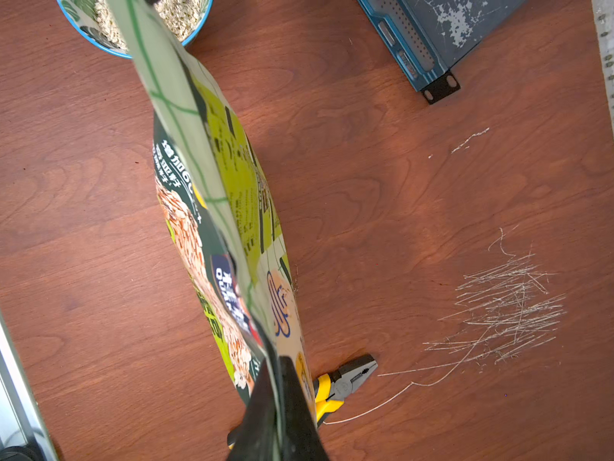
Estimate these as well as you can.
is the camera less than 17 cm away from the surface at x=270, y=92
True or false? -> False
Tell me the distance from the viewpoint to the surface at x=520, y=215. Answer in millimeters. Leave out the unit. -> 340
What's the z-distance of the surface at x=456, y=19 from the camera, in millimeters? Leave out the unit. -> 254
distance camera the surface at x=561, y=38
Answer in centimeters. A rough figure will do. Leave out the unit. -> 33
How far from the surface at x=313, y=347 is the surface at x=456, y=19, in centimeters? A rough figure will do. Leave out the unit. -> 34
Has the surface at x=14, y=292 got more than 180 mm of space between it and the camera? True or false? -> True
